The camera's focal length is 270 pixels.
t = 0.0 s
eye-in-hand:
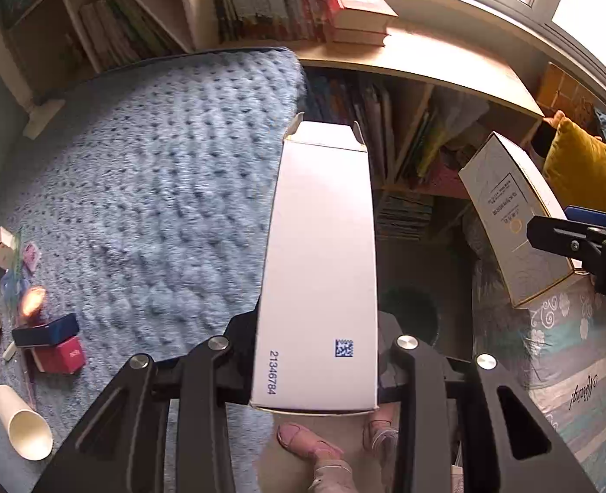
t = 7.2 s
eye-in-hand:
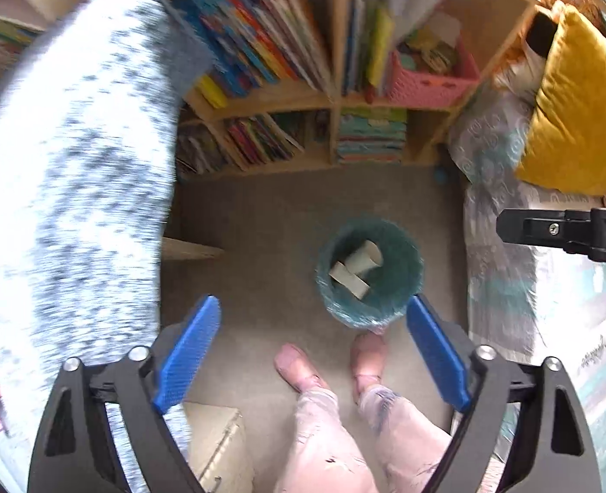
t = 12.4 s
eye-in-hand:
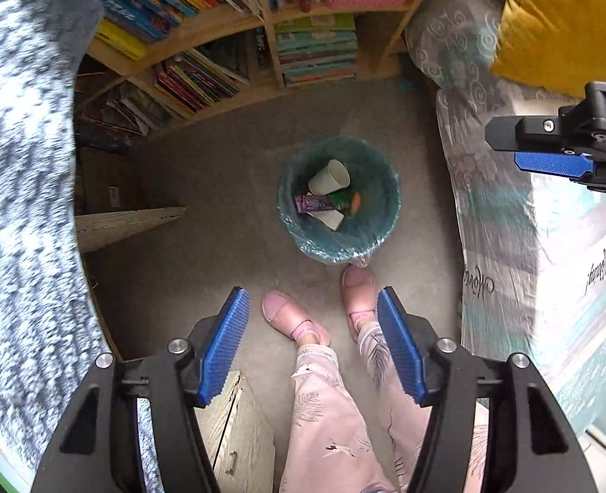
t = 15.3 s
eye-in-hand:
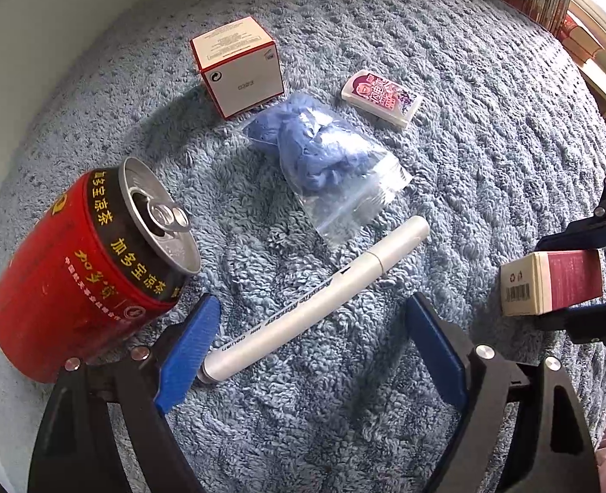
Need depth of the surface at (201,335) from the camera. ~95 mm.
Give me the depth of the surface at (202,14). ~150 mm.
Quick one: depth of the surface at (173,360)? ~70 mm.
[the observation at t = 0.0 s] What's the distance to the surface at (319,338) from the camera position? ~72 mm.
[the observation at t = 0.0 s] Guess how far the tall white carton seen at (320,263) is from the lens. ~81 mm.
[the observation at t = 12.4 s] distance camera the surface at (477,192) ~524 mm.
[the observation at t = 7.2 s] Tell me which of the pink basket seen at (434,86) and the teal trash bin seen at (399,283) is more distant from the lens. The teal trash bin.
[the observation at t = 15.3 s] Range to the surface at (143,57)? ~141 mm.
